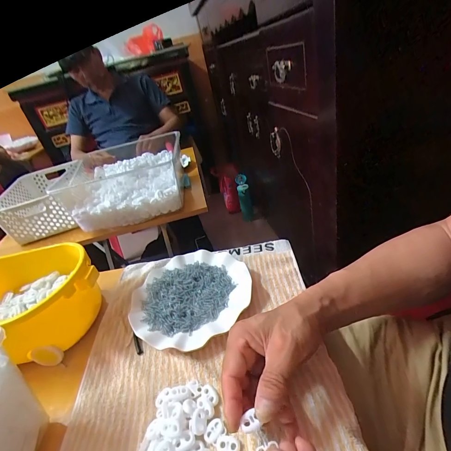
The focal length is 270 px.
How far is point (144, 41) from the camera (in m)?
1.496
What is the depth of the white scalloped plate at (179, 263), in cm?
43.0
